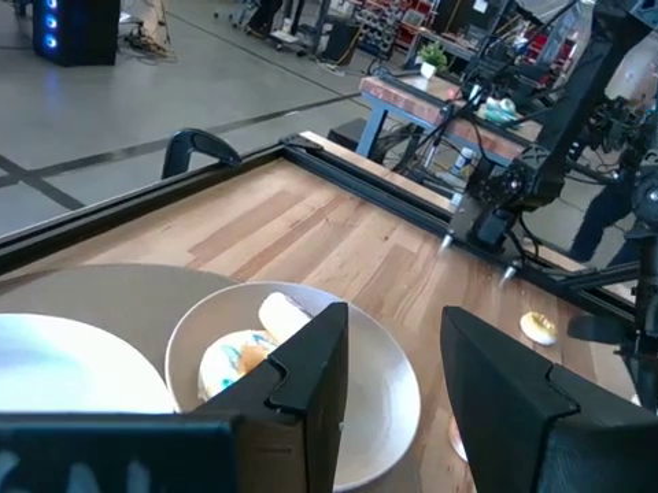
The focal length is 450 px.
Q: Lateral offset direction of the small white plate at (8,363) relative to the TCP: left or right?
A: Hmm, left.
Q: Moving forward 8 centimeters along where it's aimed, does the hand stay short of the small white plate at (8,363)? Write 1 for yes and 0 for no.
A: 1
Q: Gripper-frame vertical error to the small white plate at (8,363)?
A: It's 11.4 centimeters down in the gripper's frame.
